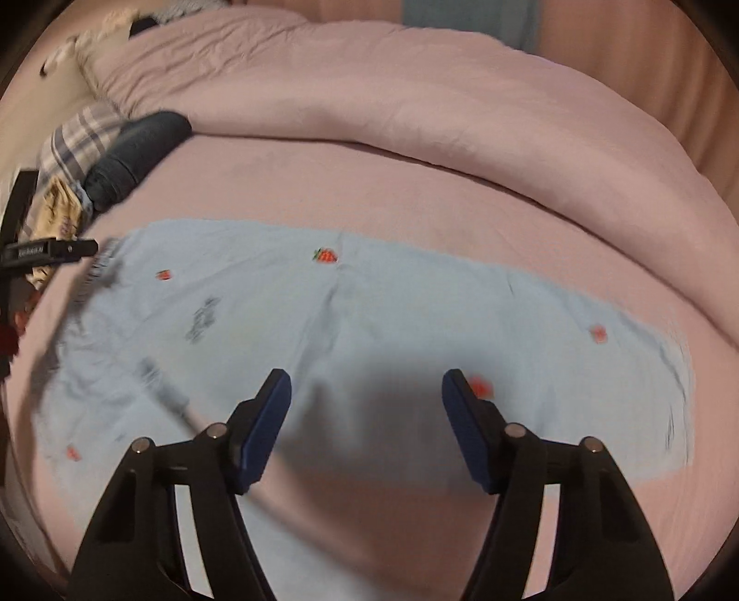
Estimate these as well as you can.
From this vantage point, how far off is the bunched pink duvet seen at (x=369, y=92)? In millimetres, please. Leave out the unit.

226

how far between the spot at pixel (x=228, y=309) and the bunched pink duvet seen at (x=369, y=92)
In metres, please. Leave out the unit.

0.238

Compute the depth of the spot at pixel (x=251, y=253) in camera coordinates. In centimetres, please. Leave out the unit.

20.5

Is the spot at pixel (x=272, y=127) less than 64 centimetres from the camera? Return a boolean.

True

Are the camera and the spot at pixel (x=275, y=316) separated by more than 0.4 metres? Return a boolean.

False

